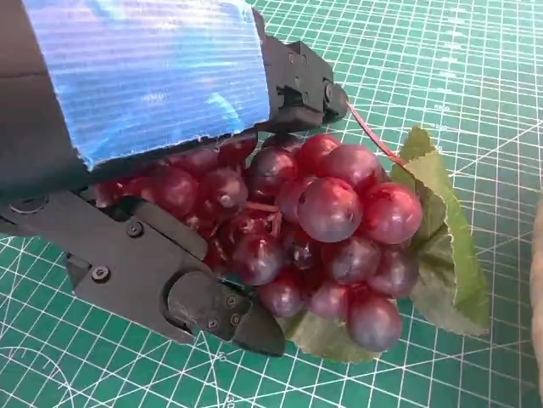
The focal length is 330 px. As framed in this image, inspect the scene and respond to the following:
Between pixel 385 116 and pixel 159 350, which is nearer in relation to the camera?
pixel 159 350

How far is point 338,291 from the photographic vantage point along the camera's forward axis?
108 millimetres

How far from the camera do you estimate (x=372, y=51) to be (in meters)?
0.215

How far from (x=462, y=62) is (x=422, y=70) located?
0.027m

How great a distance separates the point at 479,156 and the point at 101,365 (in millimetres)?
191

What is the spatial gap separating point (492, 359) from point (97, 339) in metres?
0.144

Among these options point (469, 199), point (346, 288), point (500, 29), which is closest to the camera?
point (346, 288)

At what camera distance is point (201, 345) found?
4.86 inches

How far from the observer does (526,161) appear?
0.162m

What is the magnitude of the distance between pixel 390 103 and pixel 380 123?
0.060ft

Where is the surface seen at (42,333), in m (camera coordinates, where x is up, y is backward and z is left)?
(-0.049, -0.128, 0.088)

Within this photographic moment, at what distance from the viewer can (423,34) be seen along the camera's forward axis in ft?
0.731

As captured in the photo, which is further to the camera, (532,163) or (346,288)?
(532,163)

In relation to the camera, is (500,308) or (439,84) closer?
(500,308)

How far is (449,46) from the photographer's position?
0.705 ft

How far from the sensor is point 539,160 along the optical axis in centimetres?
16.2

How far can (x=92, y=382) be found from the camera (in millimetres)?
117

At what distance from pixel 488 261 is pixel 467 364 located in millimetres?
43

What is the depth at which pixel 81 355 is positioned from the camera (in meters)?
0.123

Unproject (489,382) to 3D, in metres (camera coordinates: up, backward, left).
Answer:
(-0.060, -0.112, -0.074)

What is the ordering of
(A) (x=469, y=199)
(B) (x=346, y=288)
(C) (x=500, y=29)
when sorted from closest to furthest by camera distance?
(B) (x=346, y=288), (A) (x=469, y=199), (C) (x=500, y=29)

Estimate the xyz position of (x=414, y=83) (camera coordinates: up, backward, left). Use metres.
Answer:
(0.073, -0.197, -0.086)

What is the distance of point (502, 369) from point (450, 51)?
18.7 cm
